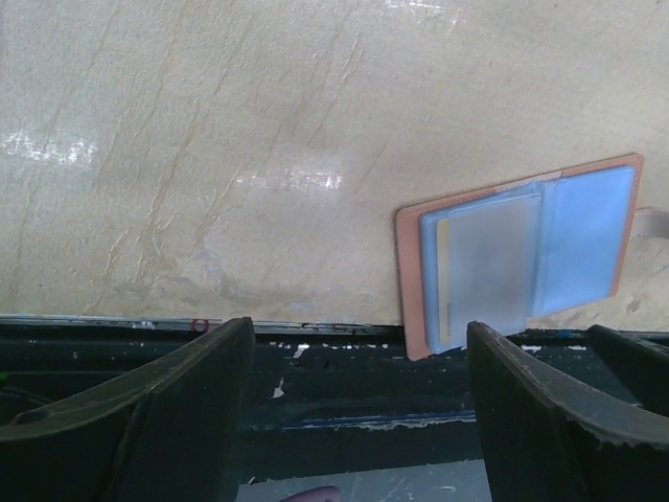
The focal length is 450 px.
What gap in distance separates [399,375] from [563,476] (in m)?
0.222

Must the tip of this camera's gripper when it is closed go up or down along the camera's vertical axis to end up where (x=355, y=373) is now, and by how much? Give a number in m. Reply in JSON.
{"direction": "down", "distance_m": 0.050}

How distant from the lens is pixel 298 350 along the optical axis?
25.6cm

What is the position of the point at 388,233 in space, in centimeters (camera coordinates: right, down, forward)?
(2.9, -0.9, 23.8)

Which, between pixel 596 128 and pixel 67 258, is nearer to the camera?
pixel 67 258

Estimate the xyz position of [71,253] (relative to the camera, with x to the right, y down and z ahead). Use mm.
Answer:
(-112, 1, 205)

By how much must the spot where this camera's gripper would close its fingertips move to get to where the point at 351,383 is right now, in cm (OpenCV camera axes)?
(0.3, 5.7, 13.1)

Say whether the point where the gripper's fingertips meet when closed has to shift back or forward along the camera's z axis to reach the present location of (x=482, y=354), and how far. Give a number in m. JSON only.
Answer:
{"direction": "back", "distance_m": 0.025}

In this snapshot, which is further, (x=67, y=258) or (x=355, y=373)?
(x=355, y=373)

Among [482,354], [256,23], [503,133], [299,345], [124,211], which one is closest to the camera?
[482,354]

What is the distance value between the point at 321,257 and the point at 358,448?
14.8cm

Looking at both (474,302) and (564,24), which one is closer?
(564,24)

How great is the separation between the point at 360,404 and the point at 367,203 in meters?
0.138

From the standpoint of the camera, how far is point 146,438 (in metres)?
0.084

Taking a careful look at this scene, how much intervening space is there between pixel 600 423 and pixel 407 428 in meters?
0.260

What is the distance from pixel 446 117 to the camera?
8.42 inches

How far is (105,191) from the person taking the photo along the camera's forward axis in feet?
0.642

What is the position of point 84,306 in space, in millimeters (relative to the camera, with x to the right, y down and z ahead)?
(-114, 26, 219)

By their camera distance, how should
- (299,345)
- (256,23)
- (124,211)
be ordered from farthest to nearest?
1. (299,345)
2. (124,211)
3. (256,23)

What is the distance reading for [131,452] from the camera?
79 mm

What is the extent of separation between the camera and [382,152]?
215 millimetres

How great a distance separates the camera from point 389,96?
20.3cm

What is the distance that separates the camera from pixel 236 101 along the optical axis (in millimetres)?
190

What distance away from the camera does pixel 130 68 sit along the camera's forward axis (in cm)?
17.7

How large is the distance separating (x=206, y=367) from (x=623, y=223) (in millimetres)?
264

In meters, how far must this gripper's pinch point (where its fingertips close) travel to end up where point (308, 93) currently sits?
0.106

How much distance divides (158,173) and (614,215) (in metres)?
0.252
